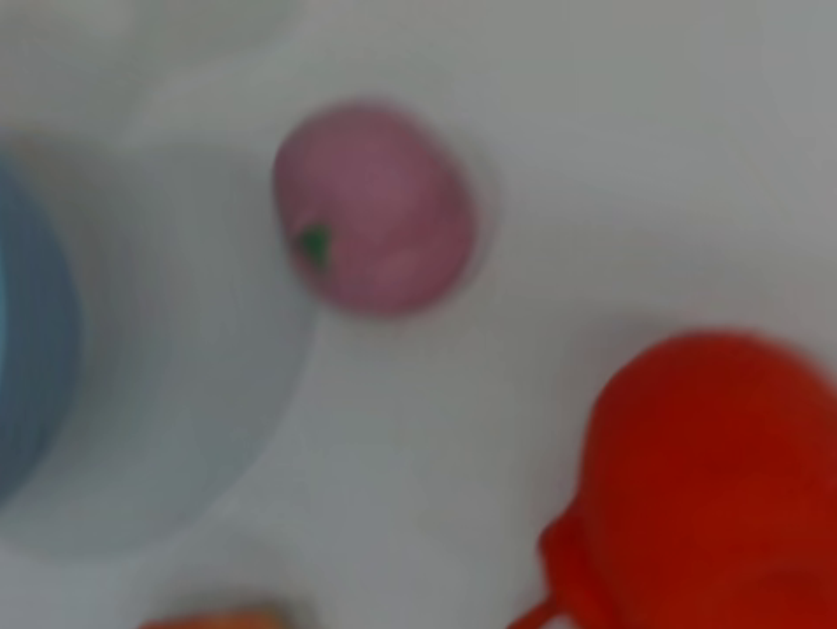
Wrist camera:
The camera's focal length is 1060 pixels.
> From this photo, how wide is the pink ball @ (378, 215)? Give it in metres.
It's about 0.055 m across.
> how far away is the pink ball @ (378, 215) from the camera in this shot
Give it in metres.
0.293 m from the camera.
